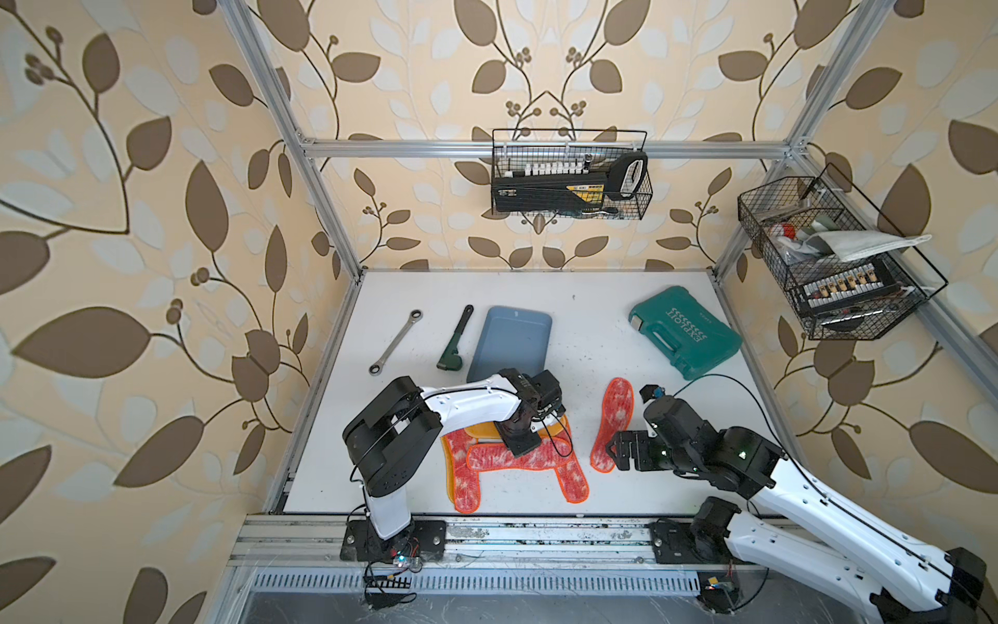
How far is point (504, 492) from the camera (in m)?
0.821
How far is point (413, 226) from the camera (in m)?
1.133
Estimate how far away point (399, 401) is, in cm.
49.0
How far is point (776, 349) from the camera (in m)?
1.008
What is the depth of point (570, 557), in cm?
74.3
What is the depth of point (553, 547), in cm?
75.9
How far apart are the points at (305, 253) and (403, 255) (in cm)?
29.5
